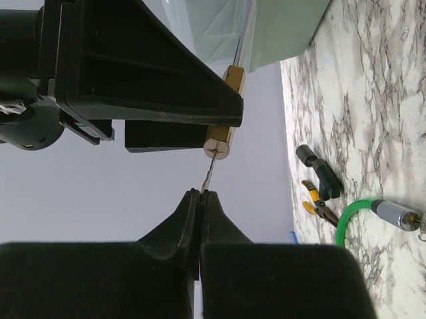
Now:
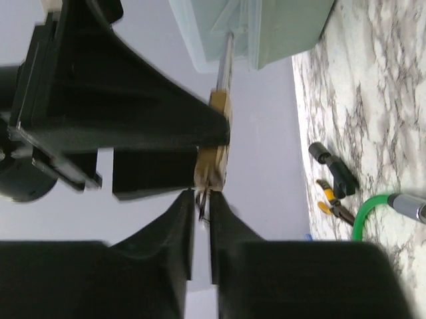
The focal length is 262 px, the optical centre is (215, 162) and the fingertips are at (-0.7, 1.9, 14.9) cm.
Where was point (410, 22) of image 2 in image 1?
[397, 41]
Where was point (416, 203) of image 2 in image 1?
[398, 211]
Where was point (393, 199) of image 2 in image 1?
[376, 206]
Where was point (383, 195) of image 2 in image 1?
[367, 200]
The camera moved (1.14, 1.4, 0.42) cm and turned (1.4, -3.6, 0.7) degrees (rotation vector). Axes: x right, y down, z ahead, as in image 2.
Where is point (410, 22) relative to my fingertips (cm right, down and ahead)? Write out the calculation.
Same point in image 1: (397, 41)
Lens distortion: small
Without the rotation = (397, 41) rotated by (-1.4, 3.6, -0.7) degrees = (419, 41)
Shift in y = 41 - 22 = 19 px
Pixels from centre = 41 - 162 = -121 px
Depth = (focal length × move down - pixels from centre × move ahead) / shift = (262 × 1.4 - (-121) × 0.42) / 19 = (366.8 - (-50.82)) / 19 = 417.62 / 19 = 22.0 cm
Right of the camera ≈ 16.6 cm
Down from the camera ≈ -12.0 cm
From the fingertips = (right, down, depth) - fingertips = (16.6, -12.0, 22.0) - (-0.7, 1.9, 14.9) = (17.3, -13.9, 7.1) cm
Would the fingertips close on that exact spot? no
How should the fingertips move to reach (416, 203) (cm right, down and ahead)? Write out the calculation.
Same point in image 1: (398, 211)
Lens distortion: small
Without the rotation = (398, 211) rotated by (-1.4, 3.6, -0.7) degrees = (425, 218)
Shift in y = 218 - 203 = 15 px
Pixels from centre = 218 - 162 = 56 px
Depth = (focal length × move down - pixels from centre × move ahead) / shift = (262 × 1.4 - 56 × 0.42) / 15 = (366.8 - 23.52) / 15 = 343.28 / 15 = 22.9 cm
Right of the camera ≈ 17.9 cm
Down from the camera ≈ 3.6 cm
From the fingertips = (right, down, depth) - fingertips = (17.9, 3.6, 22.9) - (-0.7, 1.9, 14.9) = (18.6, 1.7, 8.0) cm
Would the fingertips close on that exact spot? no
